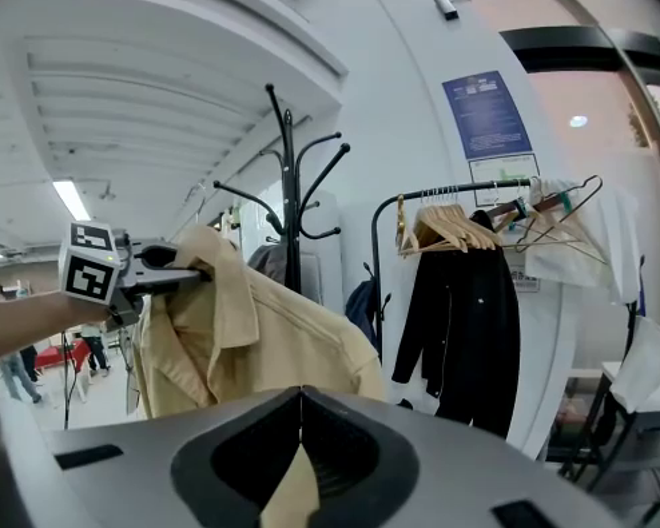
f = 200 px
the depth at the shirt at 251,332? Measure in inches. It's about 7.5in away.
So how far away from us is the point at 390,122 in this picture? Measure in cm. Somewhere near 99.8cm.
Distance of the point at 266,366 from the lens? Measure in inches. Close to 7.9in.
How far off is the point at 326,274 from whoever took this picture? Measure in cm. About 99.2cm from the camera.
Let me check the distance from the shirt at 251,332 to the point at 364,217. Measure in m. About 0.995m.
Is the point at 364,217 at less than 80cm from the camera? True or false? false
